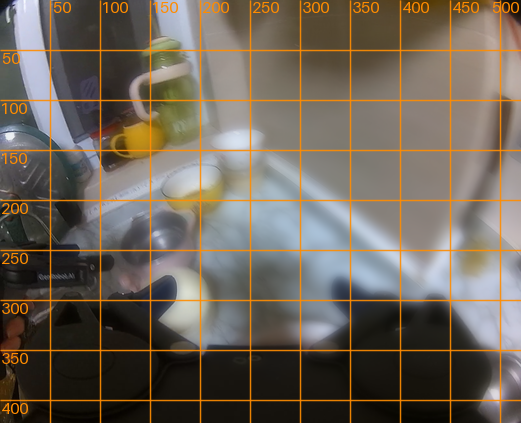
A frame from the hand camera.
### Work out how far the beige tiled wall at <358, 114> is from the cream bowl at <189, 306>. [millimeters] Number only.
337

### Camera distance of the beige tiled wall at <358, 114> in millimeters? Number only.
268

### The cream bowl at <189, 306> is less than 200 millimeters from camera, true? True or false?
False

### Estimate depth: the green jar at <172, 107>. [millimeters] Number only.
461

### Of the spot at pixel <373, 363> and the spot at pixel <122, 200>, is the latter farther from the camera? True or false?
True

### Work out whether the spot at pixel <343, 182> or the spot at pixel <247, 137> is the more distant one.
spot at pixel <247, 137>

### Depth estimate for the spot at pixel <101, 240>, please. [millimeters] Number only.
482

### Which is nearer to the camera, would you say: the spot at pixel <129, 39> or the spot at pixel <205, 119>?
spot at pixel <129, 39>

